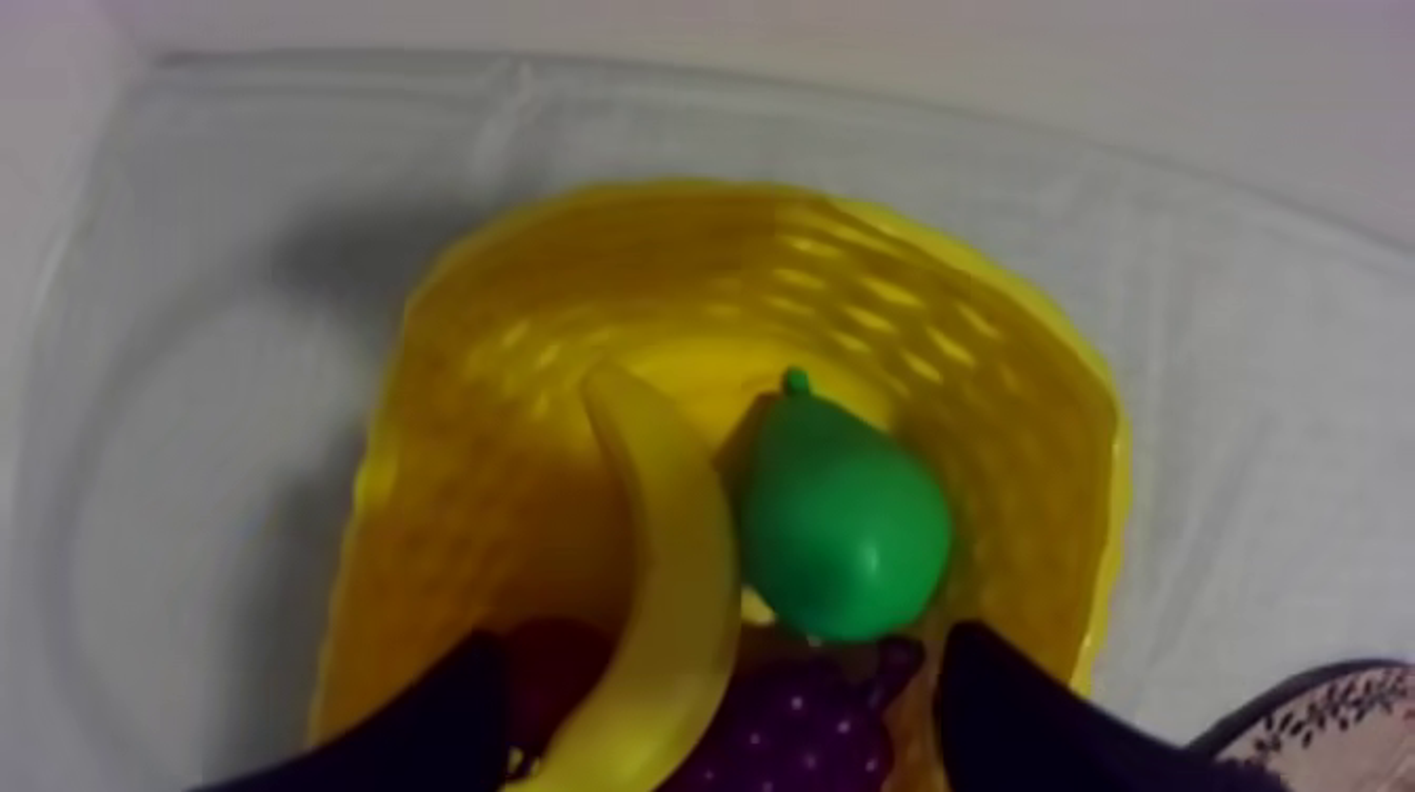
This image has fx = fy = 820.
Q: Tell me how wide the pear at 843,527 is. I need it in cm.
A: 6.5cm
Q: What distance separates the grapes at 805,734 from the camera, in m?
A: 0.208m
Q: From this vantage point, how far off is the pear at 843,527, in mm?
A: 216mm
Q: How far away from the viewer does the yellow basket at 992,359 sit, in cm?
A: 19.6cm
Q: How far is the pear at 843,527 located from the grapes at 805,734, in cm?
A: 5.8cm
